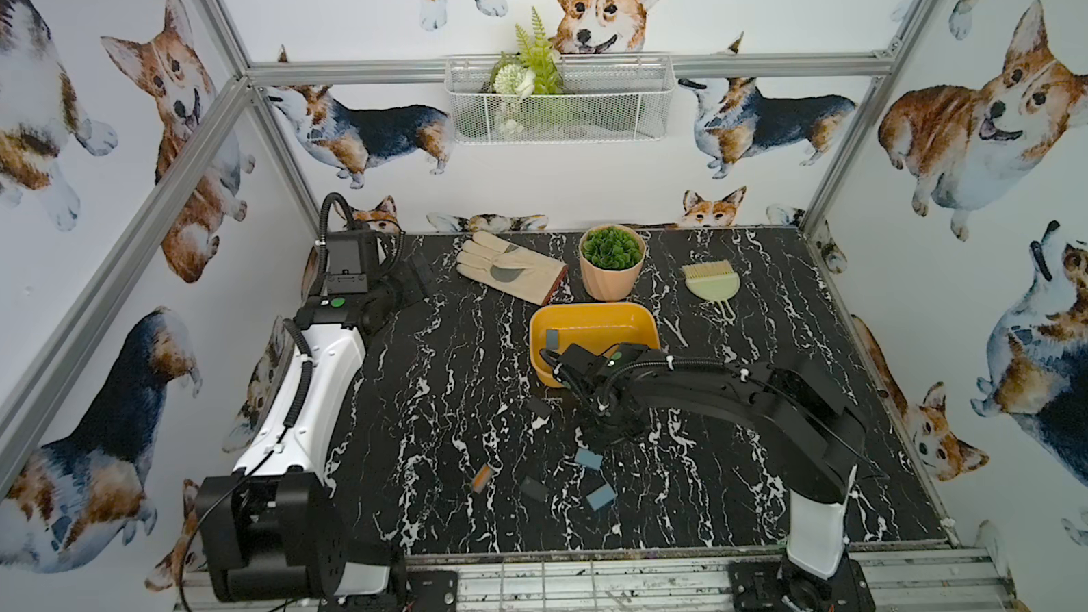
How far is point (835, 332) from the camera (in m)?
1.058
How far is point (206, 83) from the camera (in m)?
0.854
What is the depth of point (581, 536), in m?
0.812
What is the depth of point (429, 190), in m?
1.179
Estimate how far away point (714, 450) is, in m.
0.900
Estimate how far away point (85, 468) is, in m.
0.606
